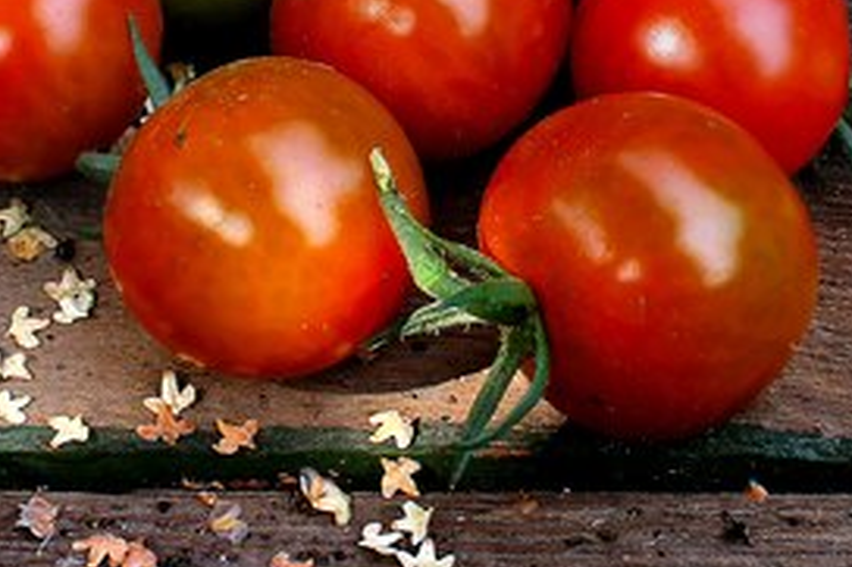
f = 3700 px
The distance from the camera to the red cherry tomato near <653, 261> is 34 centimeters.
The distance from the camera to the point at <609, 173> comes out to 34 centimeters.
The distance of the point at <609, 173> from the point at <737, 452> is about 3 centimeters.
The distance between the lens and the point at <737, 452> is 36 centimeters.
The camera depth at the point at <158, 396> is 36 centimeters.
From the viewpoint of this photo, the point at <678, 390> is 35 centimeters away.
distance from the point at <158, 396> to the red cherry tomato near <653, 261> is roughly 6 centimeters
